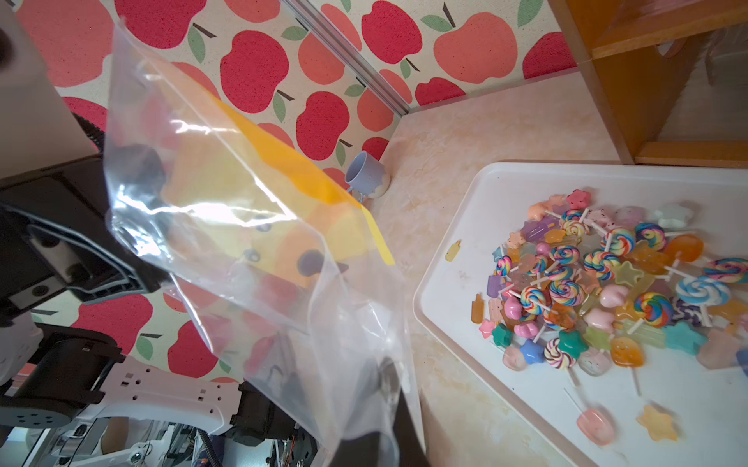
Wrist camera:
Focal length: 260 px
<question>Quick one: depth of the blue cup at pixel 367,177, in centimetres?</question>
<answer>64.4</answer>
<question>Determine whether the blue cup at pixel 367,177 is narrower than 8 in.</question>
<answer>yes</answer>
